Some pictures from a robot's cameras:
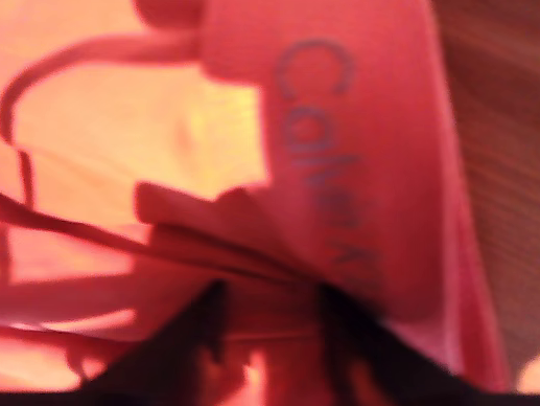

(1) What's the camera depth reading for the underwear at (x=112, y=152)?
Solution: 0.140 meters
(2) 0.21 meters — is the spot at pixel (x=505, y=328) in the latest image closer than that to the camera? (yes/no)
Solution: Yes
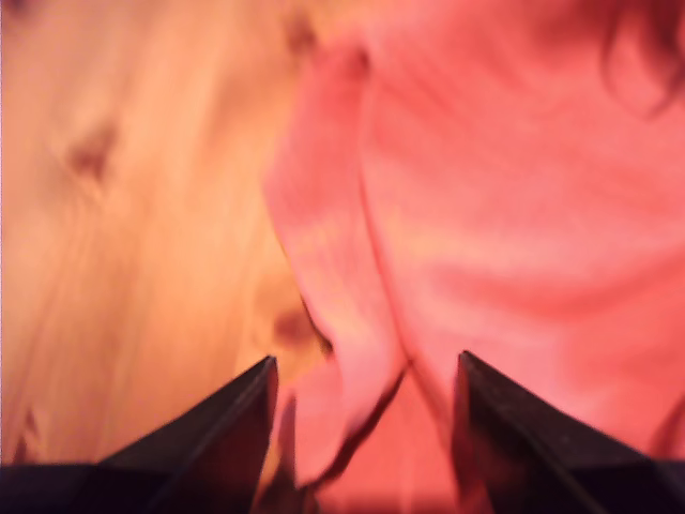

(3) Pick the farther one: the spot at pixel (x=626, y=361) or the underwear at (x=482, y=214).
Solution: The underwear at (x=482, y=214)
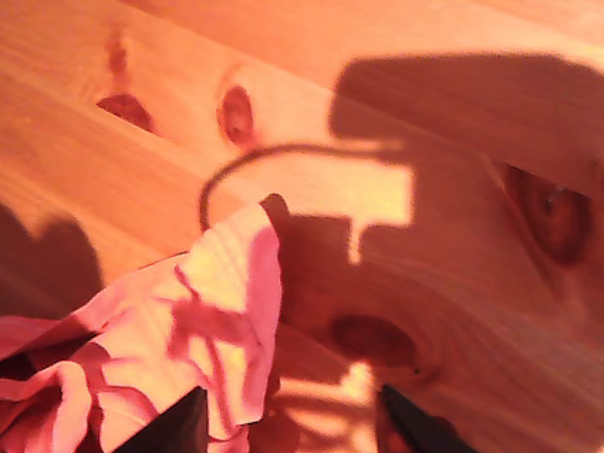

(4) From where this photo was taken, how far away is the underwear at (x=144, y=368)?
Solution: 0.250 meters
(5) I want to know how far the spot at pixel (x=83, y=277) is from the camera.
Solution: 0.306 meters
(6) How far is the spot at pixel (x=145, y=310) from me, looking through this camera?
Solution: 0.256 meters
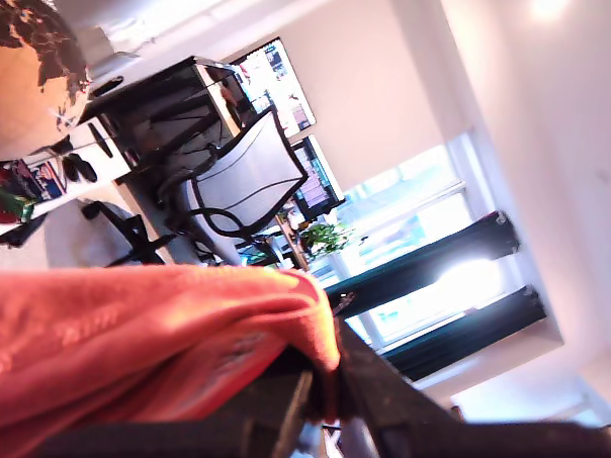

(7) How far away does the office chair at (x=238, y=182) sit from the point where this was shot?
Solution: 2.453 meters
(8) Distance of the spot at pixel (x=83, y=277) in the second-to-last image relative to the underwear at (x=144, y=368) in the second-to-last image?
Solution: 0.077 meters
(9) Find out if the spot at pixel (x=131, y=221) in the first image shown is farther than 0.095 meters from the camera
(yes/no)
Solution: Yes
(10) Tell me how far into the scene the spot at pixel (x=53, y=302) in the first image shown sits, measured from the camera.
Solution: 0.154 meters
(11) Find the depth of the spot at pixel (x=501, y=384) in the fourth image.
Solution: 3.830 meters
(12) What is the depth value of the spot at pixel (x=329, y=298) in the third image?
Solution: 0.262 meters
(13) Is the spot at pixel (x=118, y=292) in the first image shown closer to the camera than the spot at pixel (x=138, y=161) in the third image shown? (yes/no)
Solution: Yes
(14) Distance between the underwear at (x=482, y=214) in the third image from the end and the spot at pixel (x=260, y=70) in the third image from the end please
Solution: 0.134 meters
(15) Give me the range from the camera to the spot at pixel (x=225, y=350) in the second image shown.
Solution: 0.209 meters
